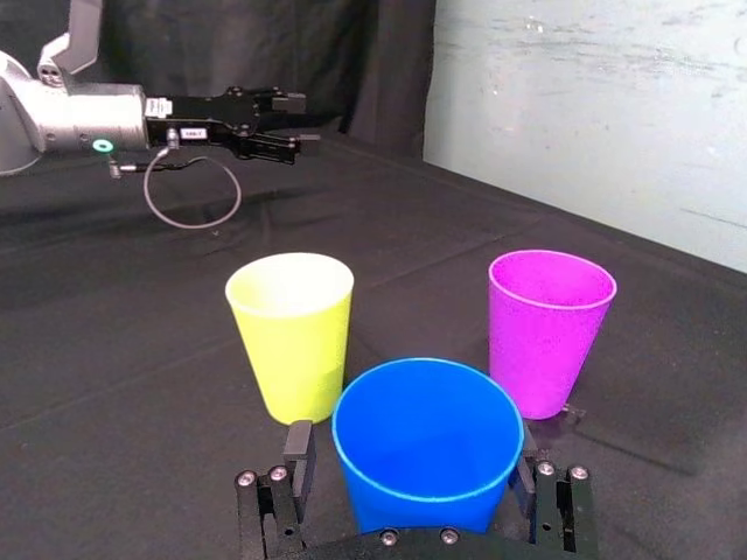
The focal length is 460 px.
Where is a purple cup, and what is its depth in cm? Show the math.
Position in the image: (551, 352)
Opposite edges: (490, 308), (587, 353)
Span in the image = sqrt((587 - 490)^2 + (353 - 308)^2) = 107 px
True span ≈ 5.3 cm
Depth = focal length * true span / span in the image = 460 * 5.3 / 107 = 22.8 cm
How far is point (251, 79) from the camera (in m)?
0.818
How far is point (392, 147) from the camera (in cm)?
98.1
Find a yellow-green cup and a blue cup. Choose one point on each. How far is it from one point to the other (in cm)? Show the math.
Yellow-green cup: at (288, 298), depth ≈ 26.4 cm
Blue cup: at (428, 434), depth ≈ 19.9 cm
Difference across the image ≈ 9.3 cm
Depth difference = 26.4 - 19.9 = 6.5 cm
Straight-line distance = sqrt(difference across the image^2 + depth difference^2) = sqrt(9.3^2 + 6.5^2) = 11.3 cm
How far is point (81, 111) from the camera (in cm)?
36.6
